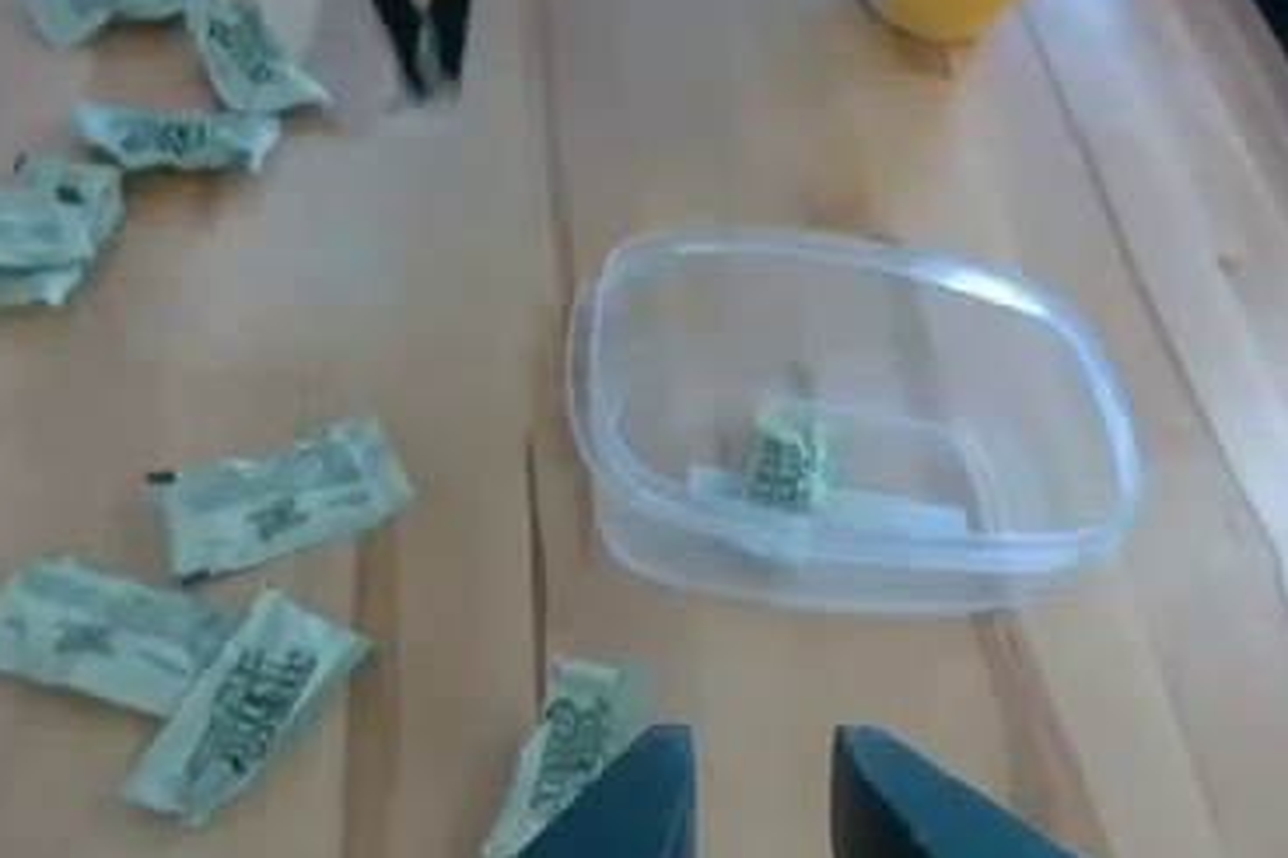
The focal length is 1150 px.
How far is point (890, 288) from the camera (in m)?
0.317
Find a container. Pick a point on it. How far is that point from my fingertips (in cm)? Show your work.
Where the fingertips would meet: at (794, 788), depth ≈ 10.9 cm
Container: at (908, 348), depth ≈ 36.4 cm
Ahead = object depth - fingertip depth = 36.4 - 10.9 = 25.5 cm
Right of the fingertips ≈ 6.1 cm
Down from the fingertips ≈ -9.6 cm
Distance = sqrt(ahead^2 + right^2 + down^2) = sqrt(25.5^2 + 6.1^2 + (-9.6)^2) = 27.9 cm
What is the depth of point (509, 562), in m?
0.288
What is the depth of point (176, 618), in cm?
25.6
